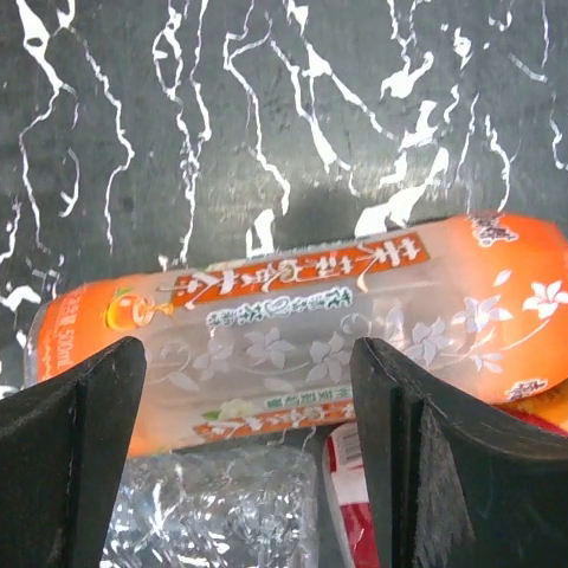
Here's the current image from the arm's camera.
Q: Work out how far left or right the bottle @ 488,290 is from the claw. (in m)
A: Looks like 0.070 meters right.
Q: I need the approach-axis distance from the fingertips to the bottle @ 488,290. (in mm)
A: Looks like 11 millimeters.
